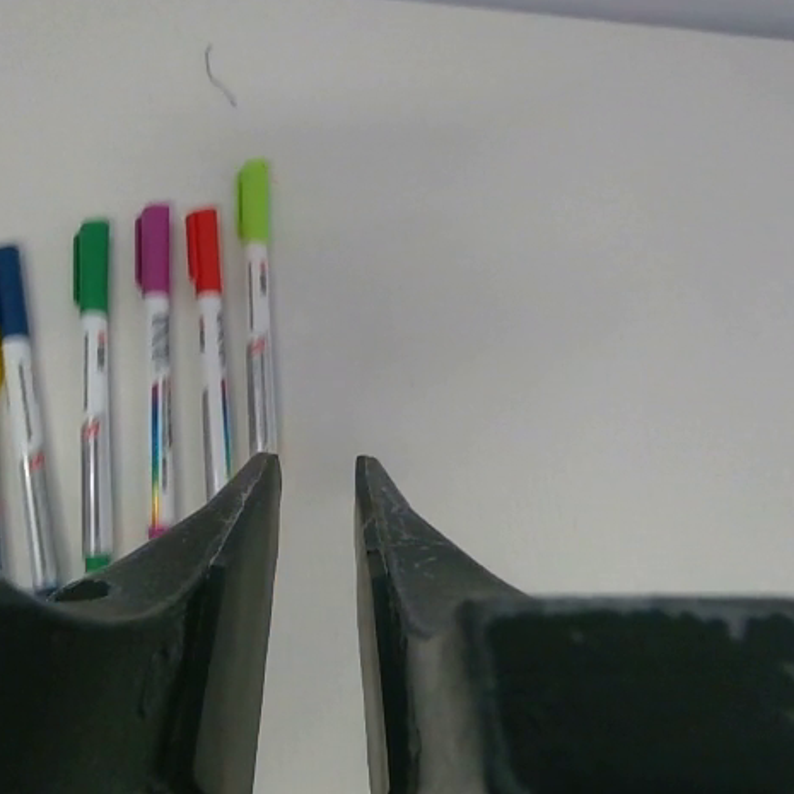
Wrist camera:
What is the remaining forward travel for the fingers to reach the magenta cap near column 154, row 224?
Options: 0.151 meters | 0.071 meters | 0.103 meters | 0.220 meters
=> 0.151 meters
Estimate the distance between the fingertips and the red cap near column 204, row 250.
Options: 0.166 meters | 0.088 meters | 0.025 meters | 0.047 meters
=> 0.166 meters
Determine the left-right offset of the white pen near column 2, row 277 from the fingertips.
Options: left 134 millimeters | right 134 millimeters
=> left 134 millimeters
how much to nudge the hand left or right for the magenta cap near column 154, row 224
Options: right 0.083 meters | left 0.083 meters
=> left 0.083 meters
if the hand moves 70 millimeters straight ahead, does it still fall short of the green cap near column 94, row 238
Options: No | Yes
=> Yes
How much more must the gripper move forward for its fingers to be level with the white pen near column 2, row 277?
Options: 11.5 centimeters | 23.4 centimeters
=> 11.5 centimeters
